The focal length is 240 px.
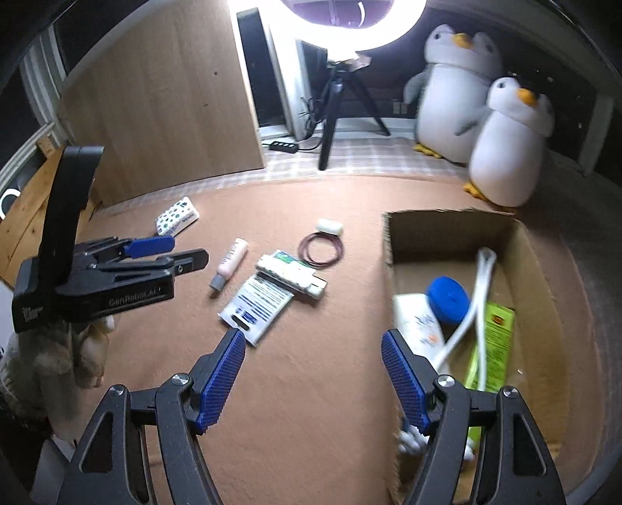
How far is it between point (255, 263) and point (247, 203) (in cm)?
12.6

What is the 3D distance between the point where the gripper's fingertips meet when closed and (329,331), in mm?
110

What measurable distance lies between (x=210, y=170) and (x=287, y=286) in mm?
337

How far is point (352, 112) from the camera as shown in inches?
17.49

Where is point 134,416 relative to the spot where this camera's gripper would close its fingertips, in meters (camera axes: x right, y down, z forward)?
(-0.061, 0.013, -0.077)

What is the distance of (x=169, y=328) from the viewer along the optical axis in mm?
261

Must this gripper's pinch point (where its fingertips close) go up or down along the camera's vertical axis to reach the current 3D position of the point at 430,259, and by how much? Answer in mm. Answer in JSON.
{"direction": "up", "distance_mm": 47}

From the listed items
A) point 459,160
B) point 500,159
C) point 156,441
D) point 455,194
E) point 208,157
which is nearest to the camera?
point 156,441

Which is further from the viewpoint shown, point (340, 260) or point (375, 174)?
point (375, 174)

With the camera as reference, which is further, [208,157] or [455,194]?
[208,157]

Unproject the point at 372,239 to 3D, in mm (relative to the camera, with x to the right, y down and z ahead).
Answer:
(75, -37, 289)

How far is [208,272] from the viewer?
11.85 inches

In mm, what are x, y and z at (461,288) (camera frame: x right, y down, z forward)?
(153, 20, 210)

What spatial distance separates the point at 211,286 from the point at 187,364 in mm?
98

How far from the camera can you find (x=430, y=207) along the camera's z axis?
305 mm

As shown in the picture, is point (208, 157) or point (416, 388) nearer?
point (416, 388)

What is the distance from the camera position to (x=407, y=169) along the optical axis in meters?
0.364

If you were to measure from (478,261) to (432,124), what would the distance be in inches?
10.62

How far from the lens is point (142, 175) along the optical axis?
44.1 cm

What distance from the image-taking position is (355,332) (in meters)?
0.229

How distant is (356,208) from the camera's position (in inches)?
12.68

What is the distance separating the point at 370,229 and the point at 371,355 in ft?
0.519

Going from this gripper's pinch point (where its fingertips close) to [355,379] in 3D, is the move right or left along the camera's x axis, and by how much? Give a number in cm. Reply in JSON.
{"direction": "right", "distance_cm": 4.0}

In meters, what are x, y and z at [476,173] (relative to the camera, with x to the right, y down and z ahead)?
(0.247, -0.144, 0.275)

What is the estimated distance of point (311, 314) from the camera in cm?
24.7

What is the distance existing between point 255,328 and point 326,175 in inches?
10.69

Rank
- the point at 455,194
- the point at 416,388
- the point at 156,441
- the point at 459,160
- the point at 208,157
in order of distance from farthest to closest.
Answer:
the point at 208,157, the point at 459,160, the point at 455,194, the point at 156,441, the point at 416,388
